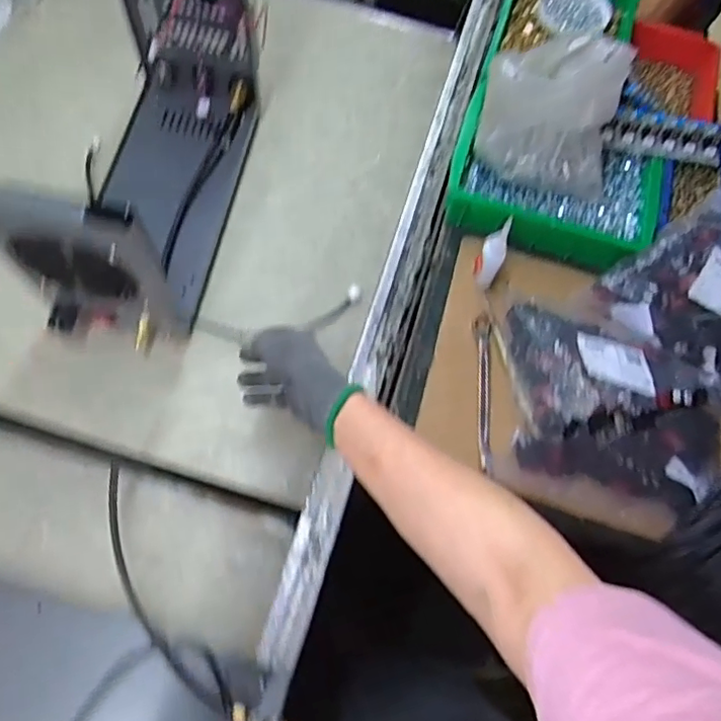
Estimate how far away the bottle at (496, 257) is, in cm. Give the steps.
Edges: (511, 216), (479, 288)
Actual size ≈ 9.2 cm
Size in pixels = √((511 - 479)² + (288 - 216)²) = 79 px
Focal length ≈ 590 px
Distance from the camera = focal length × actual size / size in pixels = 590 × 9.2 / 79 = 68.7 cm
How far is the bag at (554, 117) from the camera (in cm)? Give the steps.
Edges: (571, 33), (533, 188)
Actual size ≈ 19.0 cm
Size in pixels = √((571 - 533)² + (188 - 33)²) = 160 px
Distance from the camera = focal length × actual size / size in pixels = 590 × 19.0 / 160 = 70.1 cm
